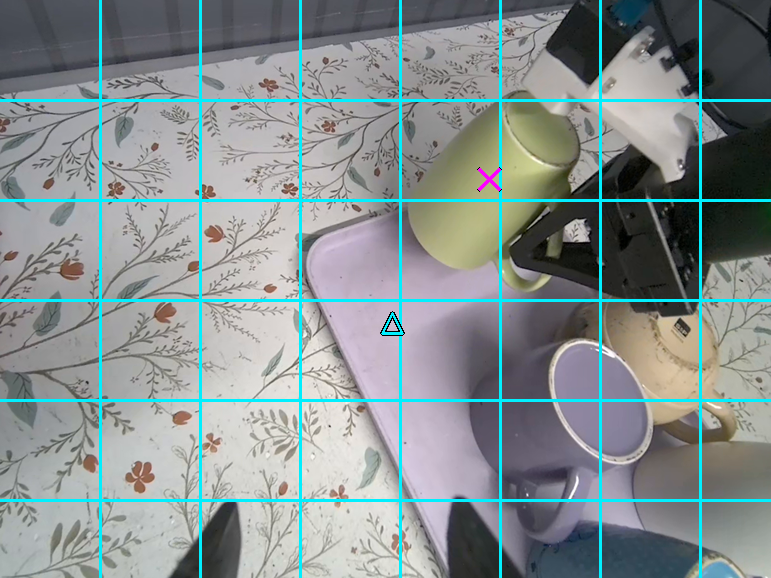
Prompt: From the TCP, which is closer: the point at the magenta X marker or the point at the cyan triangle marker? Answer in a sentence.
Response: Measured against the point at the magenta X marker and the point at the cyan triangle marker, the gripper tips sit closer to the point at the magenta X marker.

